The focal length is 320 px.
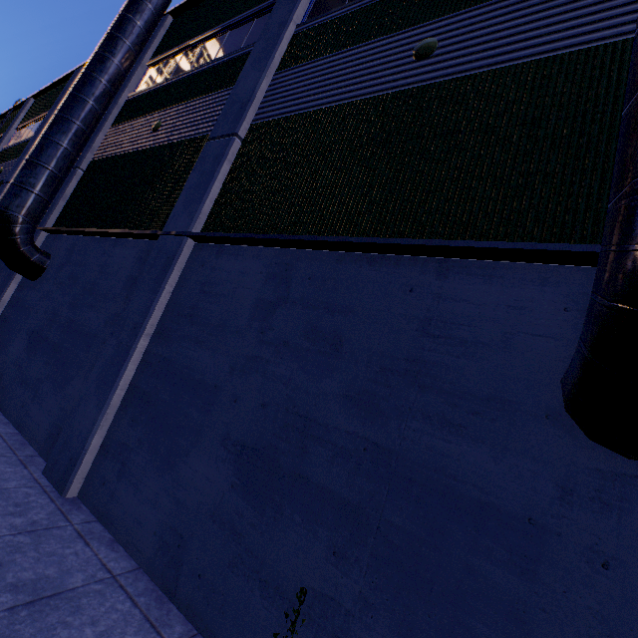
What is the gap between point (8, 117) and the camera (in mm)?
24297

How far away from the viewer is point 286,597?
3.30m

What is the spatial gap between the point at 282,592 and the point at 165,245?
603 centimetres

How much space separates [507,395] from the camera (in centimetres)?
303

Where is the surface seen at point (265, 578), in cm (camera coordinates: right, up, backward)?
(-58, -282, -346)

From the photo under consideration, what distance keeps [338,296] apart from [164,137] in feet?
26.8

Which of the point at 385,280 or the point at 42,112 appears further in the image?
the point at 42,112

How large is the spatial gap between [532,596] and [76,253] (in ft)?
37.6

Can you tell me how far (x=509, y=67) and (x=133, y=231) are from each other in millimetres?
7584

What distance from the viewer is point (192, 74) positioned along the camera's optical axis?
973cm

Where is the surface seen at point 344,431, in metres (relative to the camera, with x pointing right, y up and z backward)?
(0.29, -1.28, -3.64)

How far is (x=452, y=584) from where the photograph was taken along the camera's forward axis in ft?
8.96

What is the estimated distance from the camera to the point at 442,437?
124 inches

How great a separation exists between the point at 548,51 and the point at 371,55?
3.01 meters

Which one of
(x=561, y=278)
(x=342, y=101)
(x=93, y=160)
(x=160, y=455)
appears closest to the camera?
(x=561, y=278)

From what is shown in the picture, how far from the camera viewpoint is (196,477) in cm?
436

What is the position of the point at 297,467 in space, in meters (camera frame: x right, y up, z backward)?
(-0.25, -1.74, -3.75)

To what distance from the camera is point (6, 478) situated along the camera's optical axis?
5.18m

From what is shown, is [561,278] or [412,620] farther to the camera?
[561,278]

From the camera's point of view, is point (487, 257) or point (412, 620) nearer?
point (412, 620)

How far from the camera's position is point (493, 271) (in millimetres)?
3494

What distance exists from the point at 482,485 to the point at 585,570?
81cm

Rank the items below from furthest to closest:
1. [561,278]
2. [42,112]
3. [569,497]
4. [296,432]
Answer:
[42,112] > [296,432] > [561,278] > [569,497]
